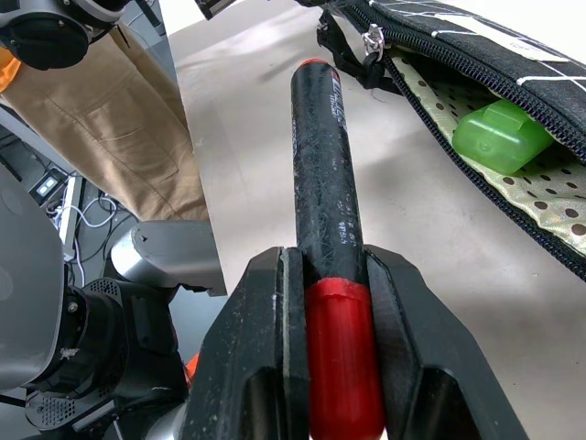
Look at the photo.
### Can you tell how far point (x=16, y=93) is from the camera (cm)?
56.6 cm

### What depth would a depth sensor at the camera report for point (x=332, y=215) (cm)?
9.4 cm

### Tell me if point (x=276, y=207) is nearer to the camera than 44 cm. Yes or no?
yes

### How far does point (x=55, y=134) sit from point (x=16, y=93) (cm)?
9.3 cm

